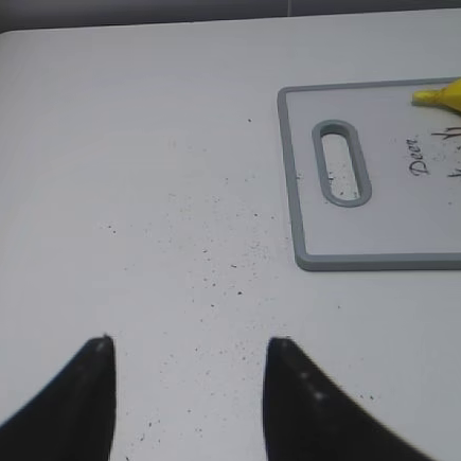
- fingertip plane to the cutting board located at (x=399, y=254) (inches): 10.4
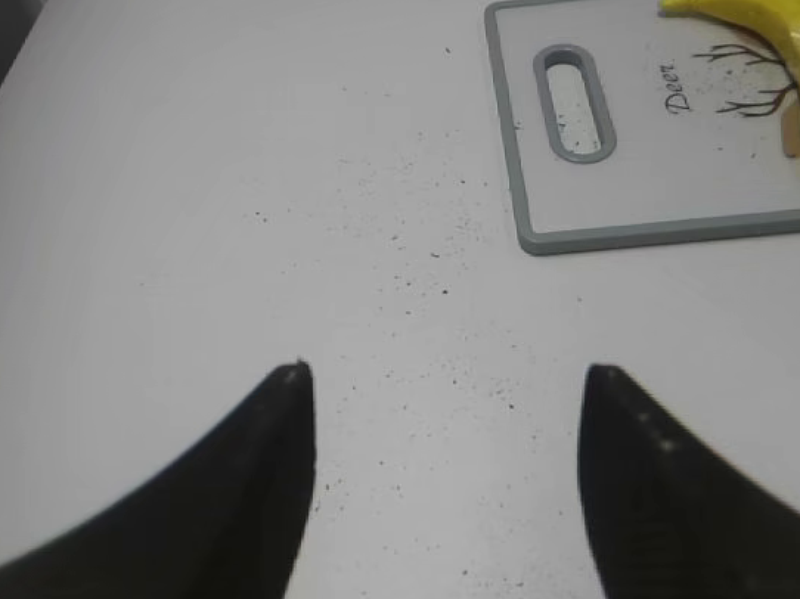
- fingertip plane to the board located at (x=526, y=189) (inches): 12.0
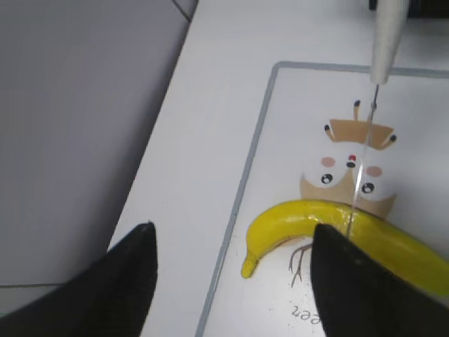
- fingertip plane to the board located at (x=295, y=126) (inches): 10.1
